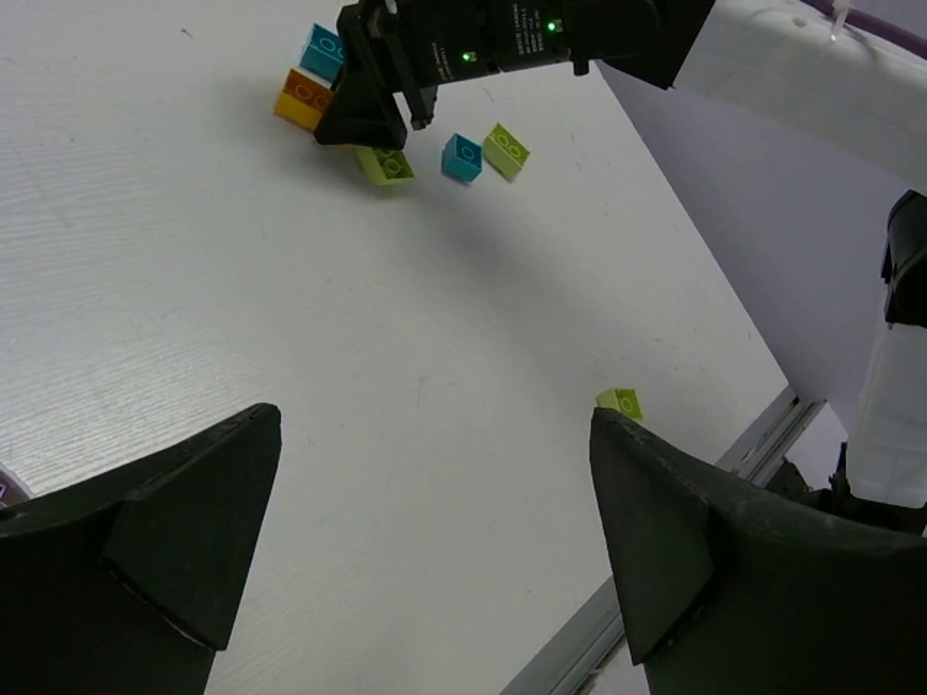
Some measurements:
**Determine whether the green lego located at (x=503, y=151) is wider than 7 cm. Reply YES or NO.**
NO

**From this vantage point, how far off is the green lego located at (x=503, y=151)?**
56.5 cm

